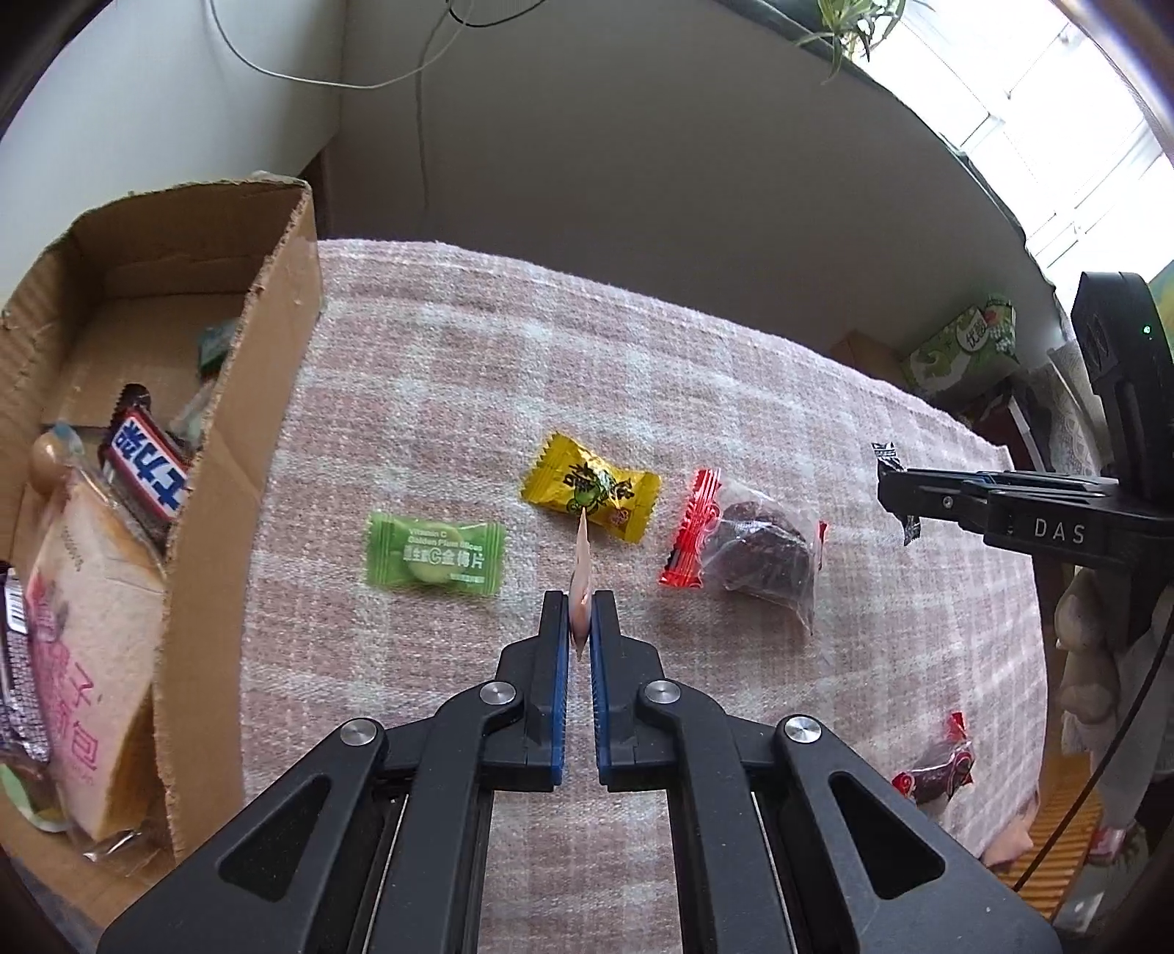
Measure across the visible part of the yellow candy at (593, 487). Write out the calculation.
True size ≈ 4.7 cm
Edges: (535, 464), (651, 510)
Apparent size = √((651 - 535)² + (510 - 464)²) = 125 px
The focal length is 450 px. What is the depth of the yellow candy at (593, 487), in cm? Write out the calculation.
Distance = focal length · true size / apparent size = 450 · 4.7 / 125 = 16.9 cm
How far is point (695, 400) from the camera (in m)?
0.210
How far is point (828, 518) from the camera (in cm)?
21.2
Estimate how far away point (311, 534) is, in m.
0.137
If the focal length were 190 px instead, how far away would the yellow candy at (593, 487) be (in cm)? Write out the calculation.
Distance = focal length · true size / apparent size = 190 · 4.7 / 125 = 7.1 cm
